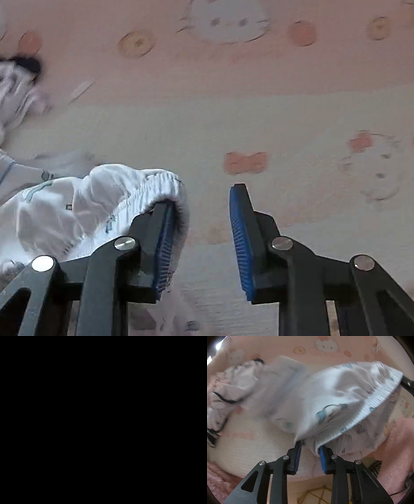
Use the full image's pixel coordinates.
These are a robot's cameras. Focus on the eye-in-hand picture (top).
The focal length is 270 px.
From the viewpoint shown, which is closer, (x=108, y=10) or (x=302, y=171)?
(x=302, y=171)

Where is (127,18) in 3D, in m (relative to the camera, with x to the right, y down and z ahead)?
(-0.160, -0.296, 0.474)

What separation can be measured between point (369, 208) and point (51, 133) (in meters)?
0.442

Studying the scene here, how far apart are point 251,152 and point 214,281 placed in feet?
0.559

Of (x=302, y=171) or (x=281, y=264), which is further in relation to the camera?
(x=302, y=171)

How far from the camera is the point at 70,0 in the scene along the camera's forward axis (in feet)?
1.481

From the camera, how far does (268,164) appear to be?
33.4cm

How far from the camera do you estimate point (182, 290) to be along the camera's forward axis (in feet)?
0.767

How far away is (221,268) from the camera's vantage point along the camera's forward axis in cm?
24.9

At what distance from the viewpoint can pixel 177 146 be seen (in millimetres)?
350

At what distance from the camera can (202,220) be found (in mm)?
283

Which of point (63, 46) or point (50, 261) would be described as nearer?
point (50, 261)

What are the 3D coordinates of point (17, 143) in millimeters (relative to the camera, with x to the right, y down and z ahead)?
(-281, -27, 337)

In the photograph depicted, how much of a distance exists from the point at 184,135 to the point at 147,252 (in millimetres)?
293

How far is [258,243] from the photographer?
0.273ft

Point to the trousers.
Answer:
(78,213)

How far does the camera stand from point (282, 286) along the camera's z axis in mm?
68

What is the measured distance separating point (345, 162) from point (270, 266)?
311 mm
